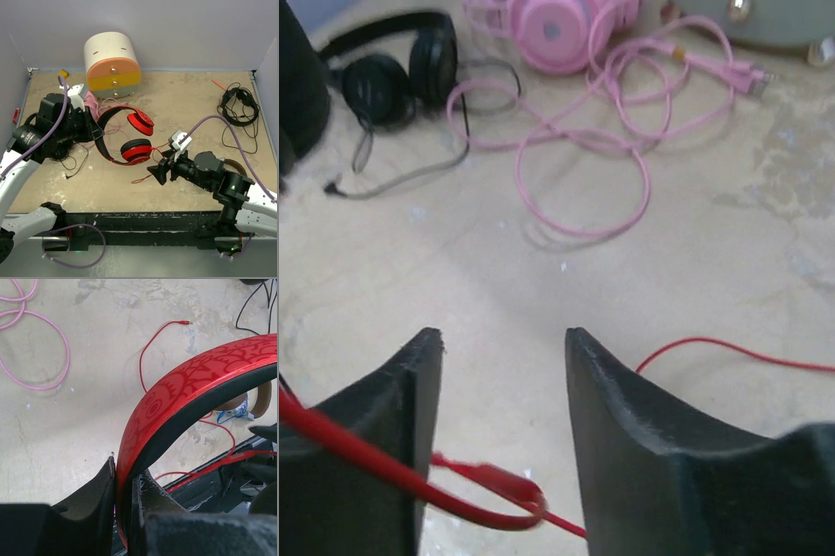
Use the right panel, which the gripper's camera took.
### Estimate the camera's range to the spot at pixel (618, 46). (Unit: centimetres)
around 53.9cm

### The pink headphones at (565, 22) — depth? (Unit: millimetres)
around 474mm

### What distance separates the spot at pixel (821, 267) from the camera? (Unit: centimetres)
around 40.7cm

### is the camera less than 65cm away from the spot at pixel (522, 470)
yes

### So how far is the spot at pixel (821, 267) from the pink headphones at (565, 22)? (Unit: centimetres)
around 30.9cm

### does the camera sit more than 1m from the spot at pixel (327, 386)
no

